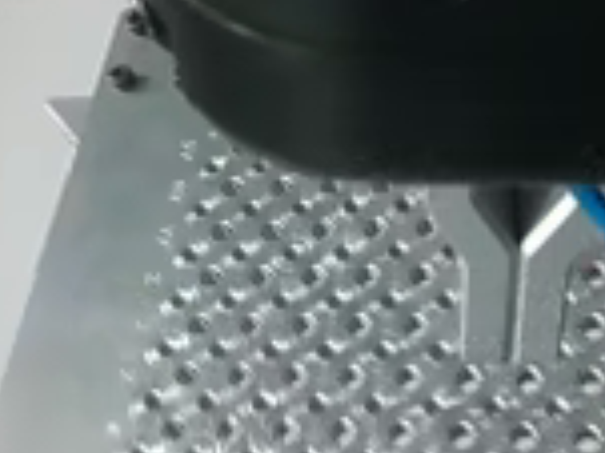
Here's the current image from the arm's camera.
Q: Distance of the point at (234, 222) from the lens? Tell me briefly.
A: The point at (234, 222) sits 461 mm from the camera.
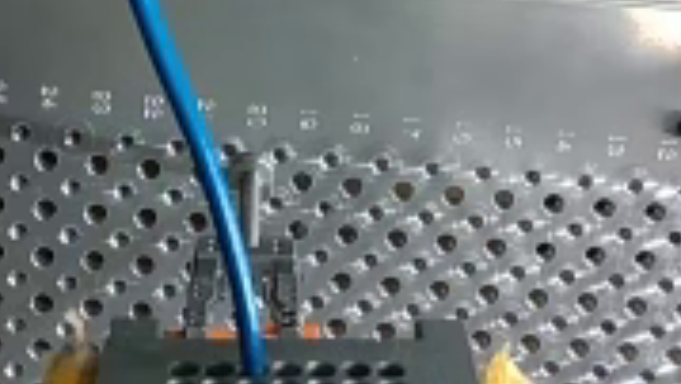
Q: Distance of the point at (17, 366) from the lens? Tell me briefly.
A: The point at (17, 366) sits 465 mm from the camera.
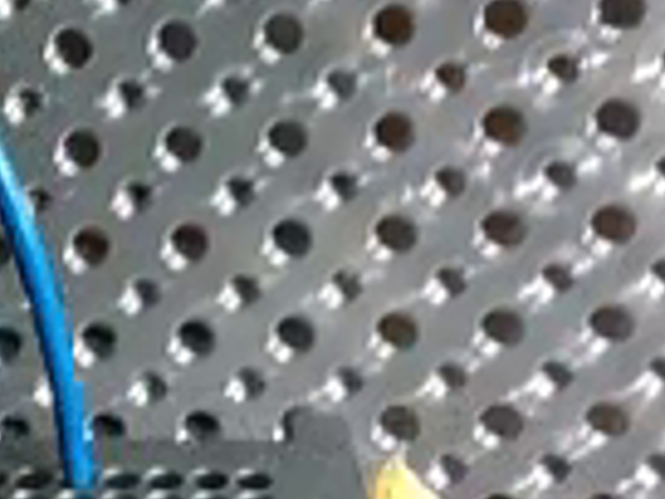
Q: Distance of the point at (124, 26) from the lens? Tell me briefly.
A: The point at (124, 26) sits 278 mm from the camera.
